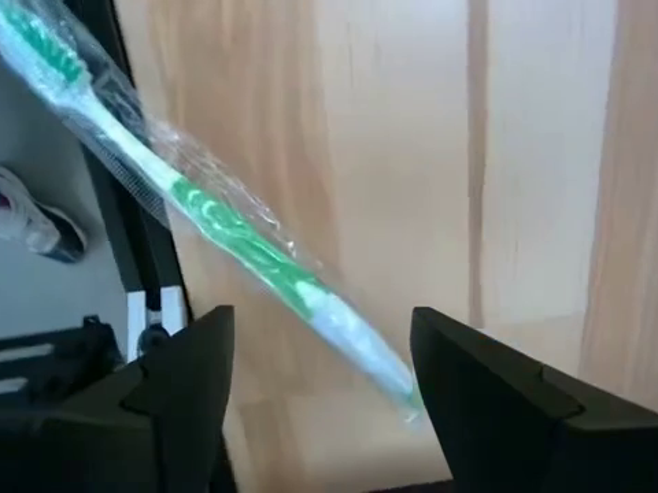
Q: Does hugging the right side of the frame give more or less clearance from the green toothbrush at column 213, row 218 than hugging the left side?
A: More.
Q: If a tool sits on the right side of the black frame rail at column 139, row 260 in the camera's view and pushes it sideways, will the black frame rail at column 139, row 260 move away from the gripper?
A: Yes.
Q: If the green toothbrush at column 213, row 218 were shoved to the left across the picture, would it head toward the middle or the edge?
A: The edge.
